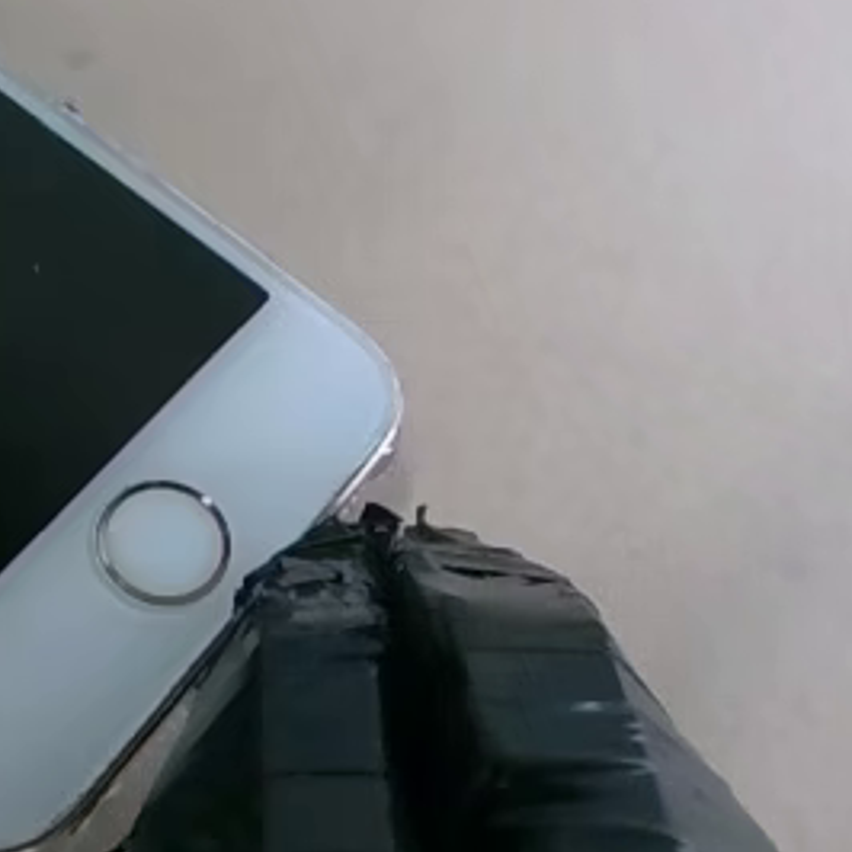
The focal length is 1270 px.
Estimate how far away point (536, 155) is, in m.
0.137
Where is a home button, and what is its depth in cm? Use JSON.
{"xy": [161, 536], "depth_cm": 10.4}
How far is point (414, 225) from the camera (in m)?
0.128
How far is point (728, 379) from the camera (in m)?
0.132
